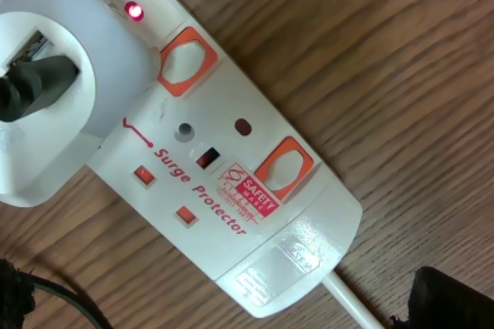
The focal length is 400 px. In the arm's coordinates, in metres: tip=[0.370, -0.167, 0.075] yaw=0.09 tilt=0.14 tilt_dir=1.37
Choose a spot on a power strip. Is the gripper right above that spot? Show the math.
Power strip: pixel (208, 162)
Where the gripper would land: (215, 190)
Error right in the image ≈ -0.002 m
Error up in the image ≈ 0.011 m
Image right, in the arm's axes = (cos(yaw), sin(yaw)) = (cos(0.09), sin(0.09)) = (0.996, 0.090)
Image up, in the arm's axes = (-sin(yaw), cos(yaw)) = (-0.090, 0.996)
Move = error right · image right + error up · image up = -0.002 · (0.996, 0.090) + 0.011 · (-0.090, 0.996) = (-0.003, 0.011) m
Target = tip + move = (0.370, -0.167) + (-0.003, 0.011) = (0.367, -0.156) m
Length of the move = √((-0.003)² + 0.011²) = 0.011 m
Lined up (within 0.02 m)? 0.011 < 0.02, so yes
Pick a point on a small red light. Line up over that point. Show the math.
Small red light: pixel (135, 10)
Where the gripper would land: (215, 190)
Error right in the image ≈ -0.026 m
Error up in the image ≈ 0.065 m
Image right, in the arm's axes = (cos(yaw), sin(yaw)) = (cos(0.09), sin(0.09)) = (0.996, 0.090)
Image up, in the arm's axes = (-sin(yaw), cos(yaw)) = (-0.090, 0.996)
Move = error right · image right + error up · image up = -0.026 · (0.996, 0.090) + 0.065 · (-0.090, 0.996) = (-0.032, 0.062) m
Target = tip + move = (0.370, -0.167) + (-0.032, 0.062) = (0.338, -0.105) m
Length of the move = √((-0.032)² + 0.062²) = 0.070 m
Lined up before moving (within 0.02 m)? 0.070 ≥ 0.02, so no
